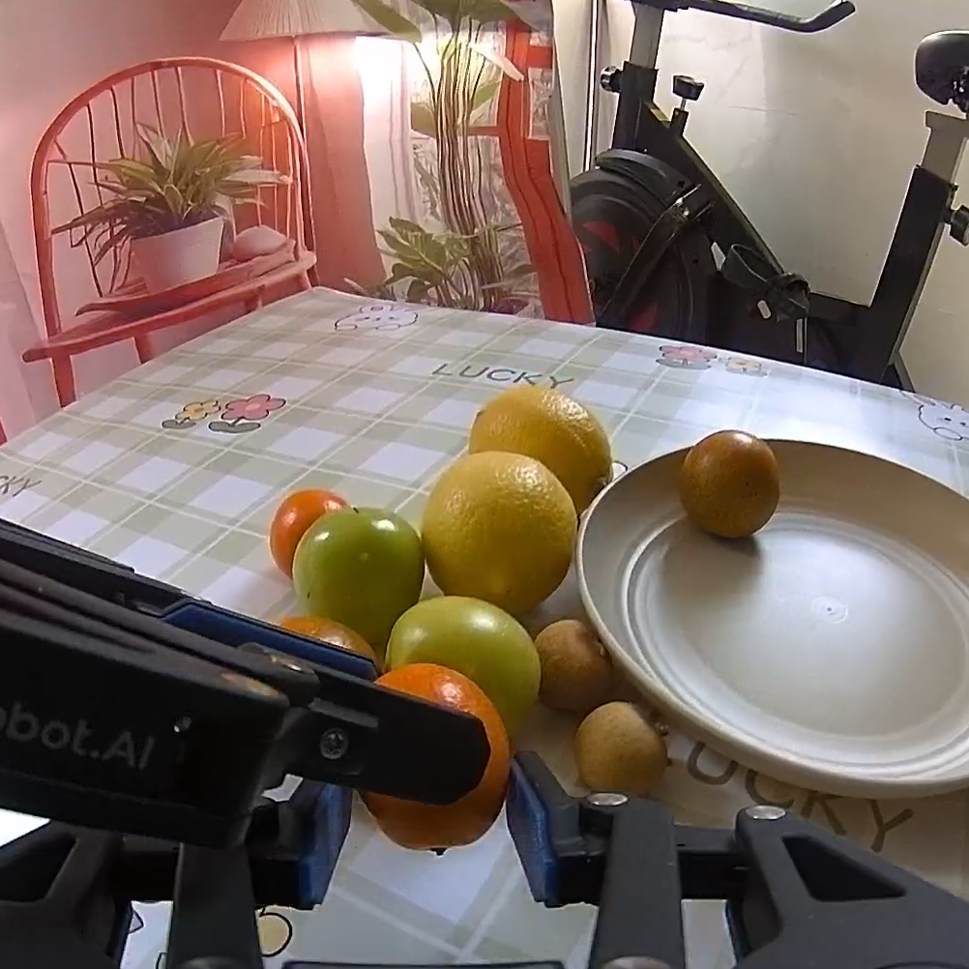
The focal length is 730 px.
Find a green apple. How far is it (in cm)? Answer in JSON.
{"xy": [468, 635], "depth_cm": 19.7}
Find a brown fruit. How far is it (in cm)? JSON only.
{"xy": [726, 483], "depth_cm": 26.5}
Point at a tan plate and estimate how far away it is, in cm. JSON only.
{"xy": [882, 644], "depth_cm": 22.2}
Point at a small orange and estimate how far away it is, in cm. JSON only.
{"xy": [409, 823], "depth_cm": 12.3}
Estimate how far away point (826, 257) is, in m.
1.16
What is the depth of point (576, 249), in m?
1.20
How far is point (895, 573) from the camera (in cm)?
25.0
